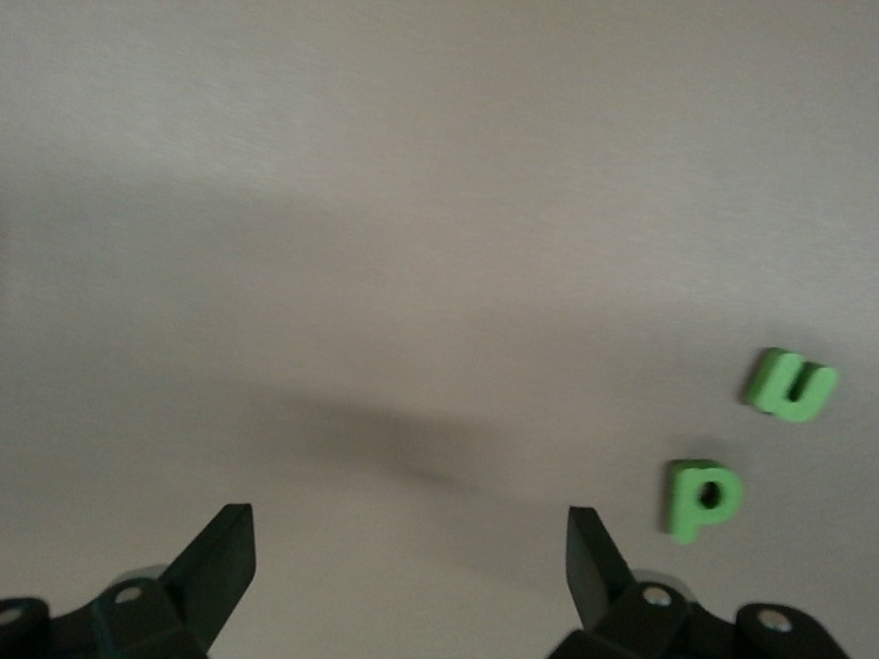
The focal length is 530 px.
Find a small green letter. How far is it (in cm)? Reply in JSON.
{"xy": [706, 490], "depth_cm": 21.1}
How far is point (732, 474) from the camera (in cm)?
21.0
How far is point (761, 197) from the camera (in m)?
0.192
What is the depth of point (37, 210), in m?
0.201
